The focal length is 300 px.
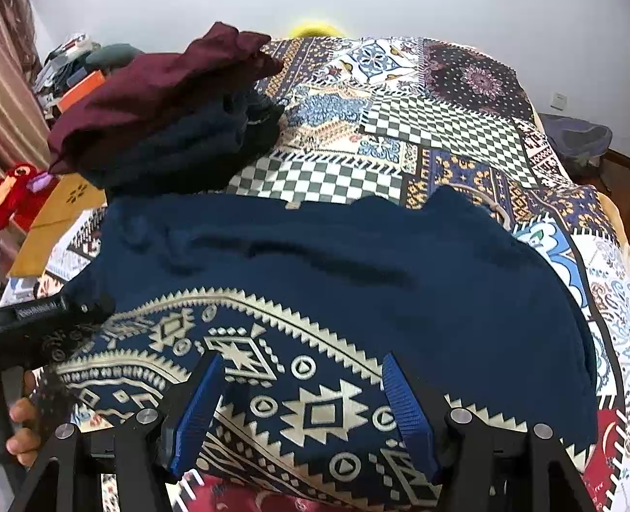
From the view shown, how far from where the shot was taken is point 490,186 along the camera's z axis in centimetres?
31.6

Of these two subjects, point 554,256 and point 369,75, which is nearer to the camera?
point 554,256

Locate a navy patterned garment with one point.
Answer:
(339, 282)

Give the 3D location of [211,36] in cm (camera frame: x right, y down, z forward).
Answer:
(-9.6, -21.6, 22.2)

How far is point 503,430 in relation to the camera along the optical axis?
6.5 centimetres

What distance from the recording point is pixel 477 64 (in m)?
0.50

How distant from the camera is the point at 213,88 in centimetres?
26.0

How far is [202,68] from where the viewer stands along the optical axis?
226 millimetres

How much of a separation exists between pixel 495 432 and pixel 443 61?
677 millimetres

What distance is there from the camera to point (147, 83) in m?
0.22

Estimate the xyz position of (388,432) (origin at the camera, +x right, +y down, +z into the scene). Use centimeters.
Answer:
(3.2, 7.4, 10.9)

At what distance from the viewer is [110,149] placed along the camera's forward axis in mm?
267

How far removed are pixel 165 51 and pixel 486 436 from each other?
1.82m

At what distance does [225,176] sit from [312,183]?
0.11 m

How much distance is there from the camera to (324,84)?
0.48 meters

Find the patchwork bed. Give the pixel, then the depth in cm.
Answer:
[446,126], 40.1 cm

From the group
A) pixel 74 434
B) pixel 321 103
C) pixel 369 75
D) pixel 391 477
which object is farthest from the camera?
pixel 369 75

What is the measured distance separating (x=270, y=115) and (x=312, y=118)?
0.06 metres

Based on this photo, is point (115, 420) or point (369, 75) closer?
point (115, 420)
